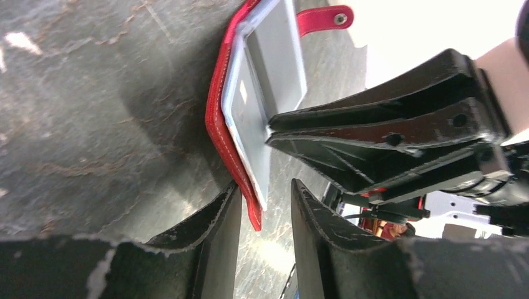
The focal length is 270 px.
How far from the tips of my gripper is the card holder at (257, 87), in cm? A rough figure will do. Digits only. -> 7
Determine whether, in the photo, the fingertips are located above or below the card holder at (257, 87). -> below
